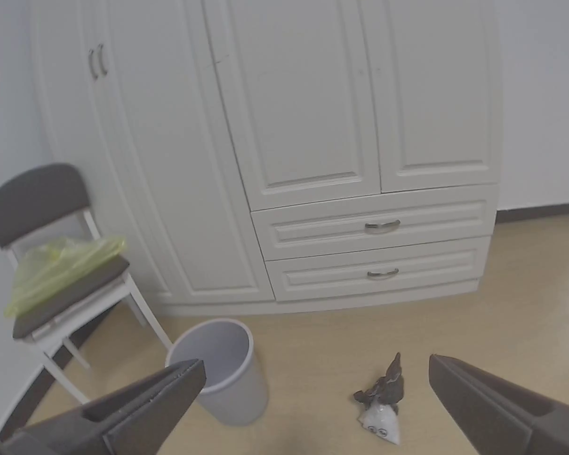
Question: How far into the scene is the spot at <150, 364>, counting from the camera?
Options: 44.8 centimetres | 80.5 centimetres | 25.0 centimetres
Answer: 80.5 centimetres

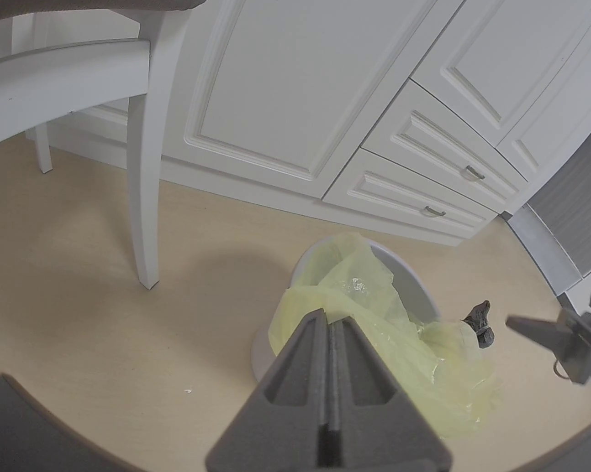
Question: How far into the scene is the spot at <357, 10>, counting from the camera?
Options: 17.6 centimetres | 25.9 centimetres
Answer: 25.9 centimetres

